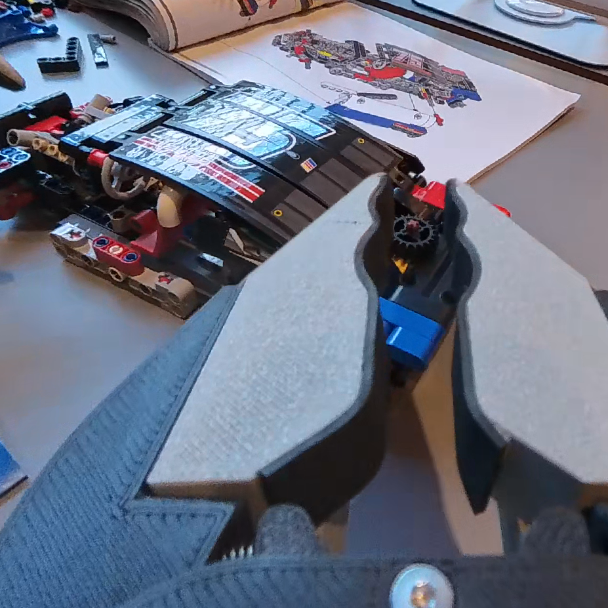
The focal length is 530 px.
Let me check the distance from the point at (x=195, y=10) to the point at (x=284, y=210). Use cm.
27.6 cm
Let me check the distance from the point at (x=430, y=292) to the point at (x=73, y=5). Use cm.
43.1 cm
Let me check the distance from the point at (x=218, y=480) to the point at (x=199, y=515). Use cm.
0.4 cm
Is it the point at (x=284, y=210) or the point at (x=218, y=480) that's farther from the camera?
The point at (x=284, y=210)
